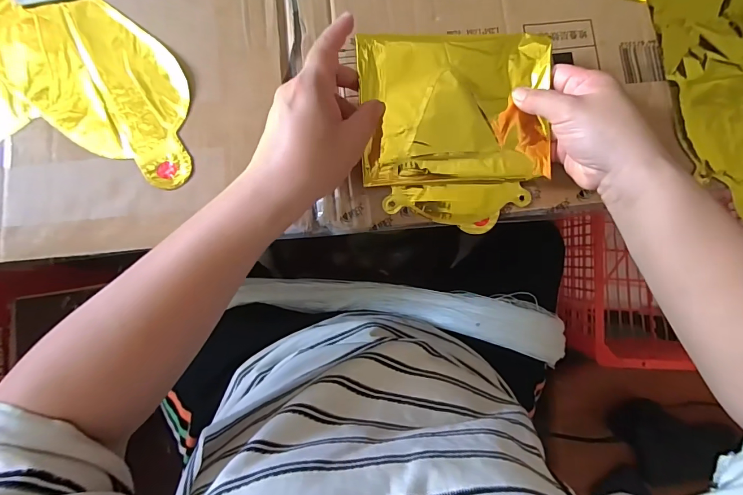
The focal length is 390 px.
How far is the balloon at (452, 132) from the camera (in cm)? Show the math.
Opposite edges: (465, 35), (465, 232)
Physical size: about 16.5 cm
Size in the image = 232 - 35 = 197 px
Depth = focal length * physical size / size in the image = 390 * 16.5 / 197 = 32.7 cm
